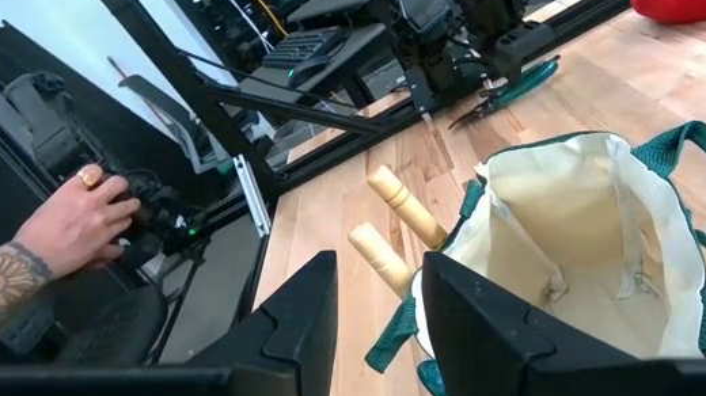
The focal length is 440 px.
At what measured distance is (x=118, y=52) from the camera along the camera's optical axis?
3229 millimetres

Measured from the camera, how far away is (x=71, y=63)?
10.132 ft

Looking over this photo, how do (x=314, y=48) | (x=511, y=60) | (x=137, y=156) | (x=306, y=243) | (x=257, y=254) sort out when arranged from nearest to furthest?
1. (x=511, y=60)
2. (x=306, y=243)
3. (x=257, y=254)
4. (x=314, y=48)
5. (x=137, y=156)

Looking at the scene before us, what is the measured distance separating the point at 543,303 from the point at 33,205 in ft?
10.067

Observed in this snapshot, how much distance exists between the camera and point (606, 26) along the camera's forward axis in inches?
25.45

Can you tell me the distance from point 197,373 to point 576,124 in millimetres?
570

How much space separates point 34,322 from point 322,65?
4.373 ft

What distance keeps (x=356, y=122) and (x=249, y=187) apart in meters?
0.221

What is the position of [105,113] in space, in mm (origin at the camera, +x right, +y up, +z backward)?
(-1706, 585, -2962)

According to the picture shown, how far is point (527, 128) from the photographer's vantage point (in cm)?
56.8

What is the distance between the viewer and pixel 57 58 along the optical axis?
299.3 cm

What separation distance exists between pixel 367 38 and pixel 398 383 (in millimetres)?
940

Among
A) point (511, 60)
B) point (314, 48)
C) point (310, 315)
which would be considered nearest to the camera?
point (310, 315)

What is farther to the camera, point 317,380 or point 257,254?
point 257,254

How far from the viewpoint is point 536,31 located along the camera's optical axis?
0.488 meters

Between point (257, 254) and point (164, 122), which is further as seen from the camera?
point (164, 122)

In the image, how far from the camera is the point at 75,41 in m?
3.083

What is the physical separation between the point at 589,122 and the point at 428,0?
29.1 cm

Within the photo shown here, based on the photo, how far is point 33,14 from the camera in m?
2.889

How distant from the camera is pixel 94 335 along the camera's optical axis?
1522 mm

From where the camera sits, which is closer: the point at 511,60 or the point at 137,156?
the point at 511,60

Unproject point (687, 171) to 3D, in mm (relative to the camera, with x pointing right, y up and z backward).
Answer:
(296, 23, -390)

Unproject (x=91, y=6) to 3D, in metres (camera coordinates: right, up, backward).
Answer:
(-1.880, 1.382, -3.069)
